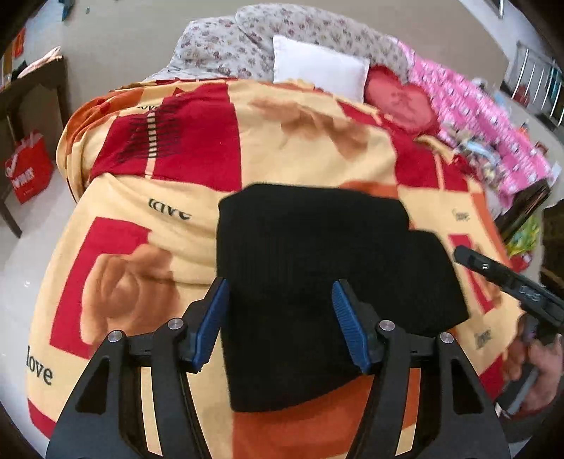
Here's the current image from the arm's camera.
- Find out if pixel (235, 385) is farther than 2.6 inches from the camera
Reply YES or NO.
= YES
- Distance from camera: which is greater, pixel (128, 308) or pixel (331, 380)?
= pixel (128, 308)
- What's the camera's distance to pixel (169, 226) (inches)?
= 7.8
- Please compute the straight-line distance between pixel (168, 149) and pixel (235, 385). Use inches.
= 11.5
